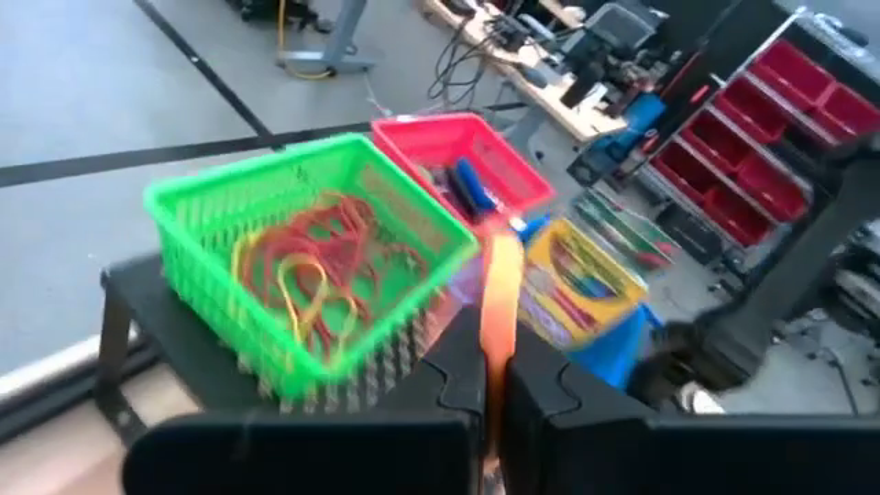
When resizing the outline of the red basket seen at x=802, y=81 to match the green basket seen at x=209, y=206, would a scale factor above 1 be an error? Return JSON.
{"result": "yes"}
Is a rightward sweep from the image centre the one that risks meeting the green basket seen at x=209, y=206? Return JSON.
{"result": "no"}
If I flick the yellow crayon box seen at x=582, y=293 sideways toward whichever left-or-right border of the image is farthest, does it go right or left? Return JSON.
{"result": "left"}
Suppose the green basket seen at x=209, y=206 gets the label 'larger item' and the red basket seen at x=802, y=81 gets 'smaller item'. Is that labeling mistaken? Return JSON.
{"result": "yes"}
